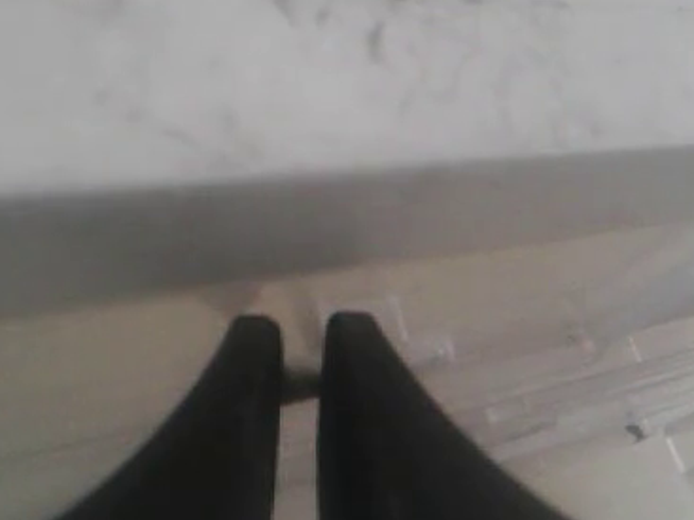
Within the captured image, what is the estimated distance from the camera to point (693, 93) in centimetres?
9.7

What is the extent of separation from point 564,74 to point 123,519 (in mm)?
55

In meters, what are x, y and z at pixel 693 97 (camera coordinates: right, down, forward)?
(0.036, -0.017, 0.097)

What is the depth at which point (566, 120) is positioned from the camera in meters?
0.086

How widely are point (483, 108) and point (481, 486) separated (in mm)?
32

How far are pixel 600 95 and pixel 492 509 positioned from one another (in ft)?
0.132

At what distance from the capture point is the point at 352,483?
78 millimetres

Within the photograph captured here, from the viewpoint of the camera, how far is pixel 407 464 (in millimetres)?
81

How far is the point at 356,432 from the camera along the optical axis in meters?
0.089

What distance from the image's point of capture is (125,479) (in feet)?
0.248

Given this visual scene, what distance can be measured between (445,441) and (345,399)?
12 mm

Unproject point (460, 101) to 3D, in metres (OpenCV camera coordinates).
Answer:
(0.010, -0.014, 0.080)

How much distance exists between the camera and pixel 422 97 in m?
0.079

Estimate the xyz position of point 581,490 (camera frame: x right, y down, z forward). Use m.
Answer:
(0.090, 0.088, 0.374)

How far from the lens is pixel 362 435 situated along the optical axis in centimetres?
8.8

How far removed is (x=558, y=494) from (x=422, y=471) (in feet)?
1.010

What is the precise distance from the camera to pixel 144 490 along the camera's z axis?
0.246 feet
